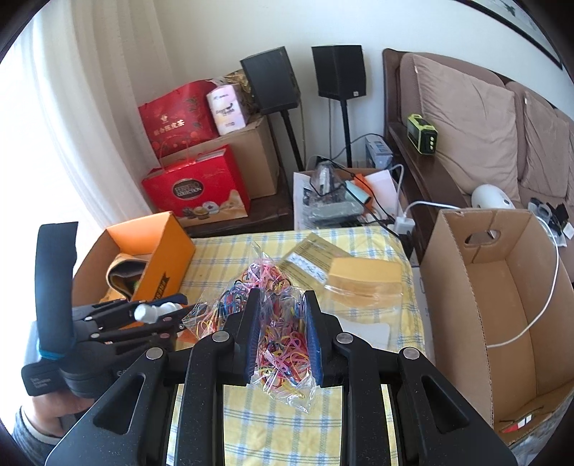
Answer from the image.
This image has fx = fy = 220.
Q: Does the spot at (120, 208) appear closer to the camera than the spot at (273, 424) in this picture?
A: no
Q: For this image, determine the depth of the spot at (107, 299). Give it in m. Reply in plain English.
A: The depth is 0.353 m.
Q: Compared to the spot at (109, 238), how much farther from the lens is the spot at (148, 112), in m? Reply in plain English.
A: 0.134 m more distance.
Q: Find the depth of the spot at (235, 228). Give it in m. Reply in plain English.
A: Estimated at 0.737 m.
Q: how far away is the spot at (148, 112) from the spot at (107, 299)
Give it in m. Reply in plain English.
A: My estimate is 0.581 m.
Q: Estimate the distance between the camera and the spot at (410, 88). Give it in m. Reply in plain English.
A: Its depth is about 0.600 m.
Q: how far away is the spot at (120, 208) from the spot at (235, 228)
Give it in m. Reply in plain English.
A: Close to 0.387 m.
